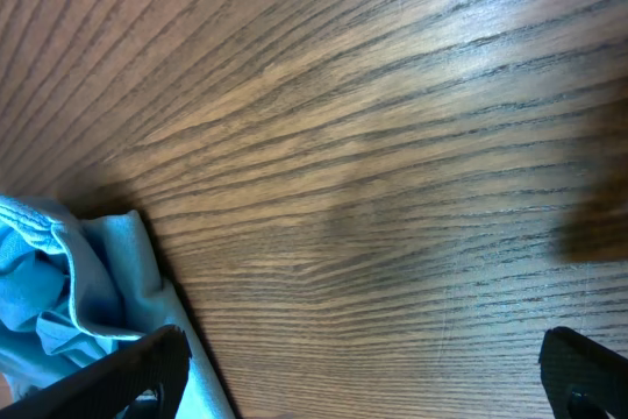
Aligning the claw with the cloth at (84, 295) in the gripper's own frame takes 13.1cm left and 3.8cm down.
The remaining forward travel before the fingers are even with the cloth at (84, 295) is 6.9cm.
